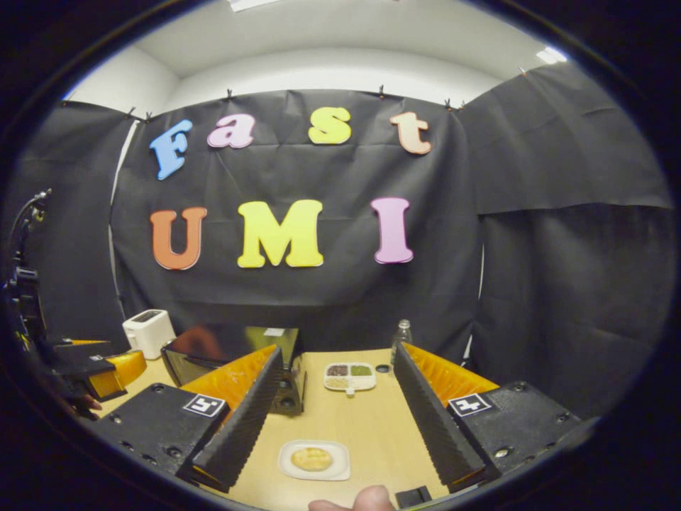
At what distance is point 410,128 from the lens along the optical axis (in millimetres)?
934

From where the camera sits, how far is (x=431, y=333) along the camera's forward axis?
0.91 metres

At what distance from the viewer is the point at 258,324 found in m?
0.83

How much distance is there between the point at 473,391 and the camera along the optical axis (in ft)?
0.24

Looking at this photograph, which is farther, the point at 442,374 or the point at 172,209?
the point at 172,209

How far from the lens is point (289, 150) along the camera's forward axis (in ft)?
2.85

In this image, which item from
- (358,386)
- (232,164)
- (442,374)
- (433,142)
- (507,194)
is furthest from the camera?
(433,142)

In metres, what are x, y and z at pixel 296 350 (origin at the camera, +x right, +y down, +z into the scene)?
(-0.106, 0.257, 0.493)

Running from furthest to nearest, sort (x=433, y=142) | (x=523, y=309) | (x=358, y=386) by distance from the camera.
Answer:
(x=433, y=142) > (x=523, y=309) > (x=358, y=386)

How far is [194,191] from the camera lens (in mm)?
793

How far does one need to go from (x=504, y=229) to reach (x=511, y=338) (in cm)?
50.5

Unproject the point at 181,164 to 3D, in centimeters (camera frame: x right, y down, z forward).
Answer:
(-71.8, -47.8, 76.5)

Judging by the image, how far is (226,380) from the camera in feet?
0.29

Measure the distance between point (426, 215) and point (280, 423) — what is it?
98.7 cm

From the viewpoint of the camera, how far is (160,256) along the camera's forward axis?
0.75 m

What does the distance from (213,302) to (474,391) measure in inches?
37.19

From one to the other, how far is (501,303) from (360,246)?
25.98 inches

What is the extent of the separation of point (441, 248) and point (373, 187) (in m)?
0.42

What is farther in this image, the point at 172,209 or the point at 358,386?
the point at 172,209

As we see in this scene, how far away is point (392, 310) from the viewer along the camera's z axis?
89.5cm

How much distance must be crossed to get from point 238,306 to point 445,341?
92.9cm

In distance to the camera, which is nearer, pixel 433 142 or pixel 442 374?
pixel 442 374

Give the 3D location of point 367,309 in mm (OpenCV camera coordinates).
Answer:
(110, 243, 883)
